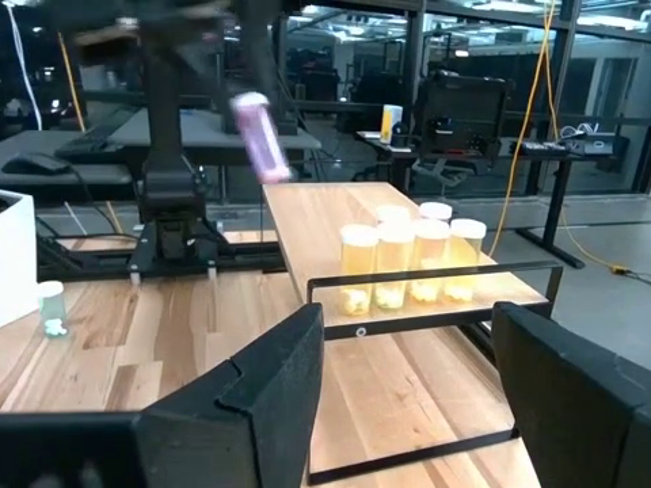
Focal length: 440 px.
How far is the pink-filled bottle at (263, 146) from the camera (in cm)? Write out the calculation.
Physical size ~ 7.1 cm
Opposite edges: (246, 94), (275, 181)
Apparent size = sqrt((275 - 246)**2 + (181 - 94)**2) = 92 px
Depth = focal length * physical size / apparent size = 440 * 7.1 / 92 = 34.0 cm
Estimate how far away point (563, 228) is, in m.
3.723
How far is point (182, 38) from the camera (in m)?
0.310
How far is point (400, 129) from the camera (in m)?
2.567
